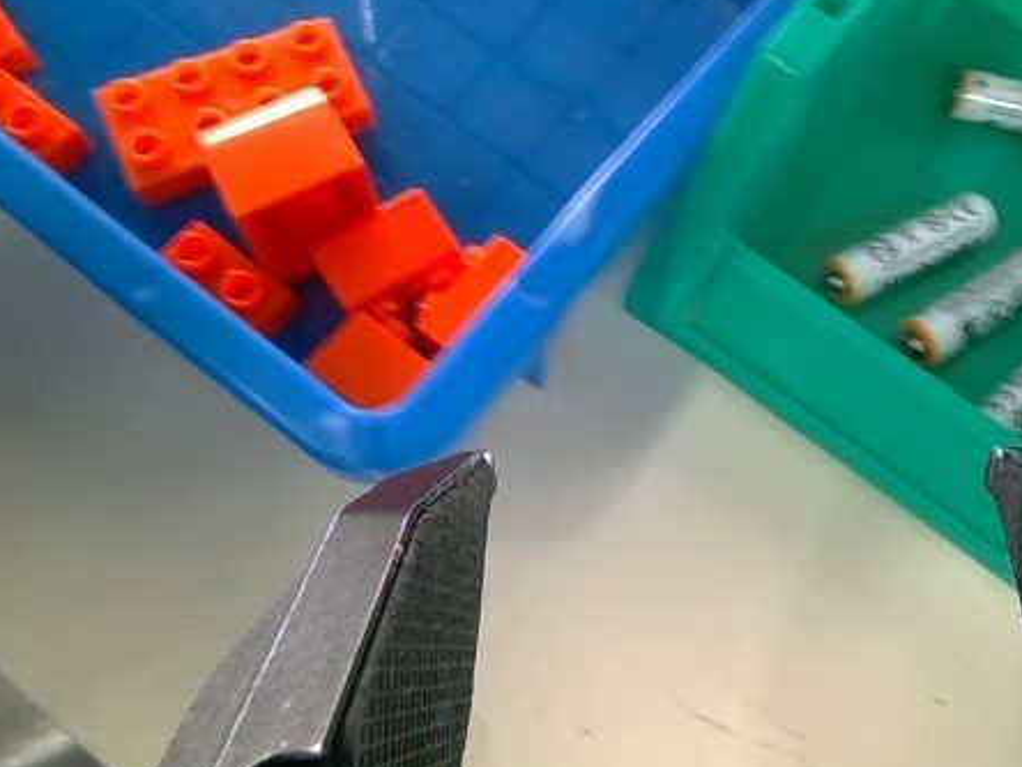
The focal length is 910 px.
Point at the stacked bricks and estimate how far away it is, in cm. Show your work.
Location: (325, 180)
Edge pixels: (258, 109), (322, 244)
Size in pixels = √((322 − 258)² + (244 − 109)²) = 149 px
Physical size ≈ 3.3 cm
Distance = focal length × physical size ÷ size in pixels = 910 × 3.3 ÷ 149 = 20.2 cm
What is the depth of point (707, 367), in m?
0.23
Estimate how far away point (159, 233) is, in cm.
22.1
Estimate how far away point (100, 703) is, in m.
0.19
